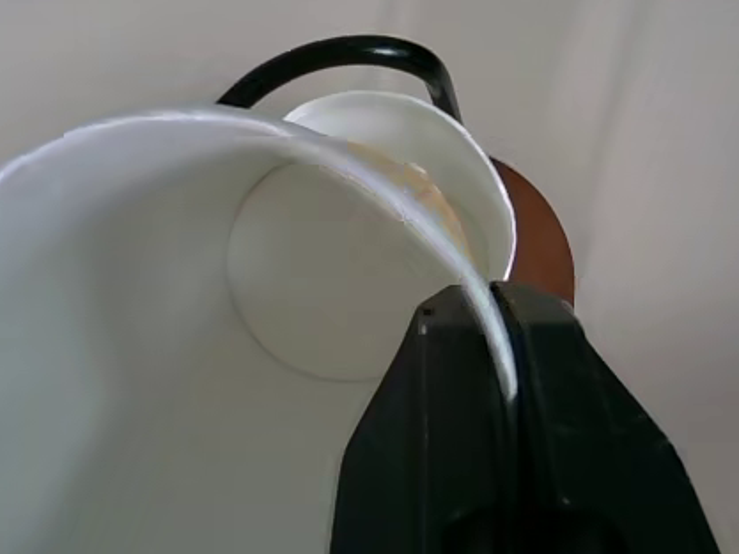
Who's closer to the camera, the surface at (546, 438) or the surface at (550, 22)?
Looks like the surface at (546, 438).
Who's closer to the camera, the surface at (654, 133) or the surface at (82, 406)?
Looks like the surface at (82, 406).
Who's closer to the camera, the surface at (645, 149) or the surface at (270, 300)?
Looks like the surface at (270, 300).
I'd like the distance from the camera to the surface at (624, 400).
The surface at (624, 400) sits about 65 millimeters away.
